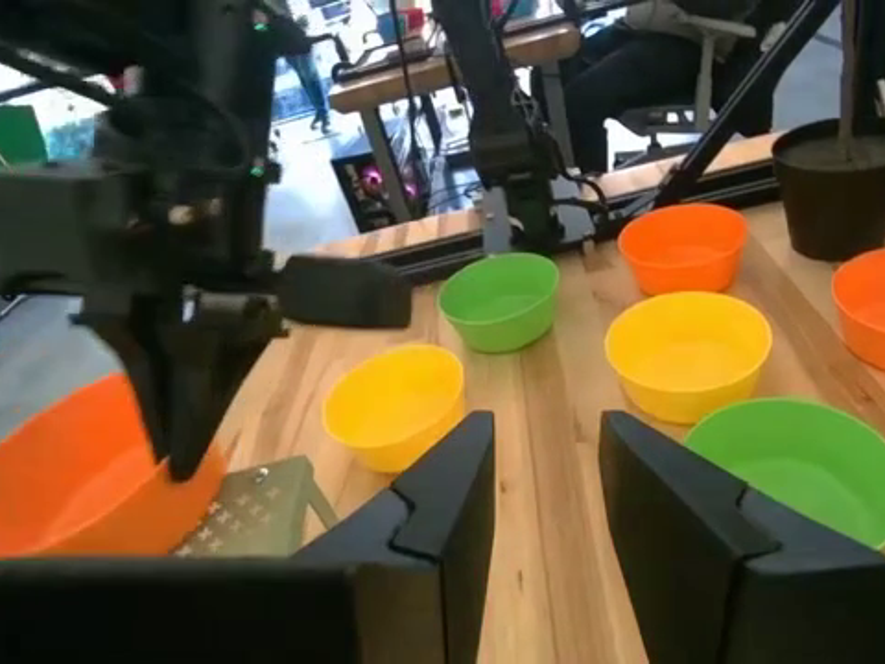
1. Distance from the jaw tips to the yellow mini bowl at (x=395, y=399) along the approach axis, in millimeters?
384mm
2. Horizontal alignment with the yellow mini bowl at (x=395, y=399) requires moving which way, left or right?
left
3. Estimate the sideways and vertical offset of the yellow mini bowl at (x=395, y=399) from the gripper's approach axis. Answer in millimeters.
left 101mm, down 177mm
